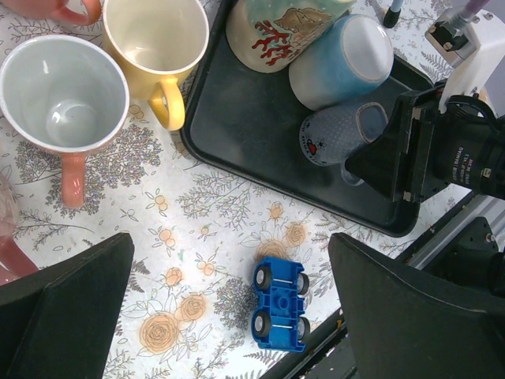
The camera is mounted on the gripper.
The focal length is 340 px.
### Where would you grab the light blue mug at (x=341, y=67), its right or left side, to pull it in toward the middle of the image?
Left.

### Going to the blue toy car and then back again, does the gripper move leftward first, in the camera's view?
No.

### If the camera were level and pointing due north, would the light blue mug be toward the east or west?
East.

